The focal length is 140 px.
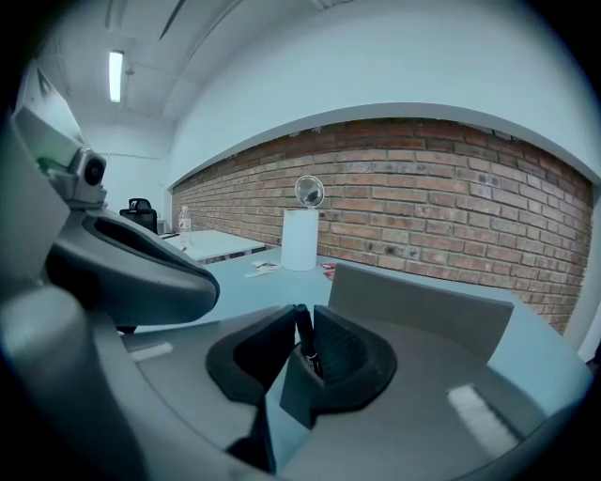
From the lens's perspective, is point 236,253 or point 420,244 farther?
point 236,253

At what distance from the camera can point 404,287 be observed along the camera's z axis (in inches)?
3.64

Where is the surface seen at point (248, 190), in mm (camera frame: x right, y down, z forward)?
(-381, -344, 944)

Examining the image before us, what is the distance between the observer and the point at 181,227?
0.618 m

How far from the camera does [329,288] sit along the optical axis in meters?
0.384

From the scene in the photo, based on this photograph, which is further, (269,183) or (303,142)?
(269,183)

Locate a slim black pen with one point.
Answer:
(305,346)

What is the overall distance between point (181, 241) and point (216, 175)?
2.838 feet

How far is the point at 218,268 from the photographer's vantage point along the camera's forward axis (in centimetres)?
45.3

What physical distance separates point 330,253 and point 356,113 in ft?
2.086

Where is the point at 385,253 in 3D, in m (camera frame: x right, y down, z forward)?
(0.350, 0.061, 0.544)

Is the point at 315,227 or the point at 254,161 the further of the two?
the point at 254,161

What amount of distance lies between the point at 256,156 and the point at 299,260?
2.651ft

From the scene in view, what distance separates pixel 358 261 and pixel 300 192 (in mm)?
397

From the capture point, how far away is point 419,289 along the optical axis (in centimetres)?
8.5

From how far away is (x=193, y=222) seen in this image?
1615mm

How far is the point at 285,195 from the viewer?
780 mm

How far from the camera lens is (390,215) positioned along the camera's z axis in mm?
521
